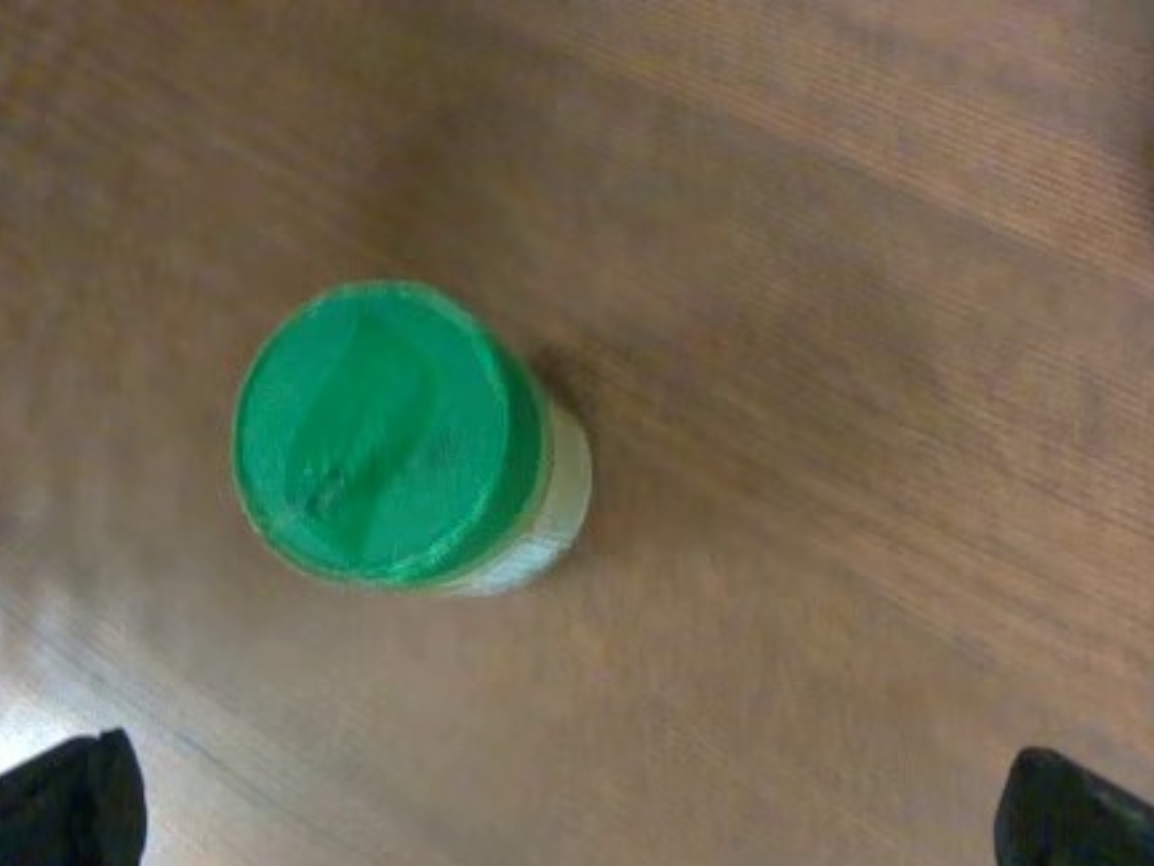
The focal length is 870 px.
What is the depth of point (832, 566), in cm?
23.6
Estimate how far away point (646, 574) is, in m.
0.249
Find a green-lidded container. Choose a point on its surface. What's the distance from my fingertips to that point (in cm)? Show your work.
Where the fingertips would meet: pixel (547, 794), depth ~ 9.5 cm
Green-lidded container: pixel (411, 454), depth ~ 18.1 cm
Forward = object depth - fingertip depth = 18.1 - 9.5 = 8.6 cm
Right of the fingertips ~ -2.9 cm
Down from the fingertips ~ -3.9 cm
Distance = sqrt(forward**2 + right**2 + down**2) = sqrt(8.6**2 + (-2.9)**2 + (-3.9)**2) = 9.9 cm
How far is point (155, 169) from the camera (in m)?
0.314
